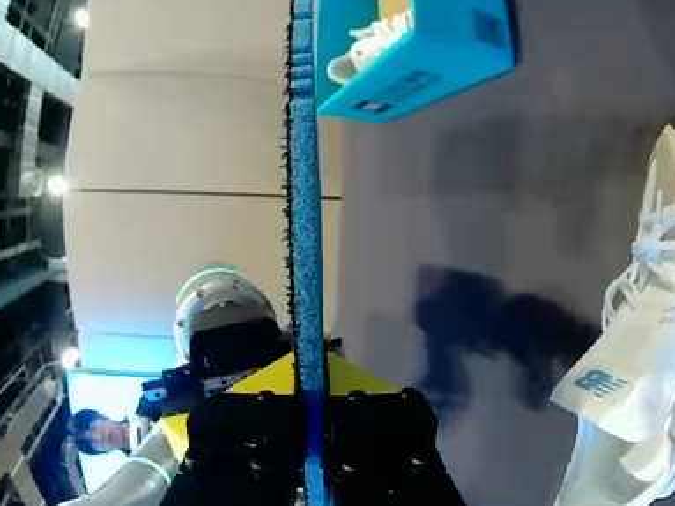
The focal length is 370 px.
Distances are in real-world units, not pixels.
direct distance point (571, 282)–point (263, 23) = 188.7 cm
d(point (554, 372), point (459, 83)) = 36.6 cm
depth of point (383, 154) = 69.7 cm
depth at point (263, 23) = 162.3 cm
